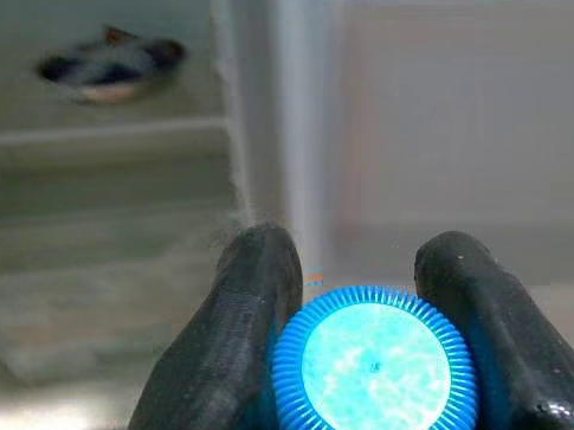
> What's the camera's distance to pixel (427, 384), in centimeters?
6.6 centimeters.
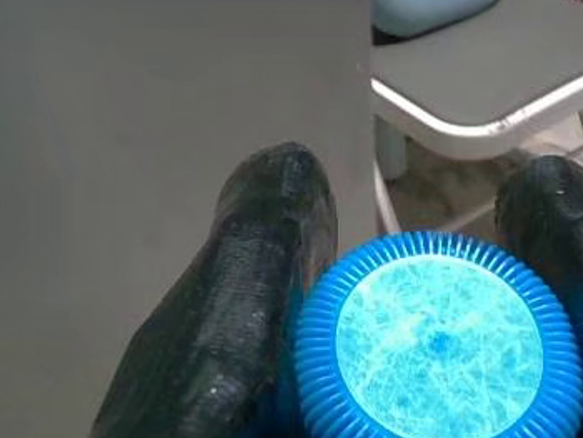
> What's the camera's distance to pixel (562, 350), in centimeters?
6.8 centimeters.
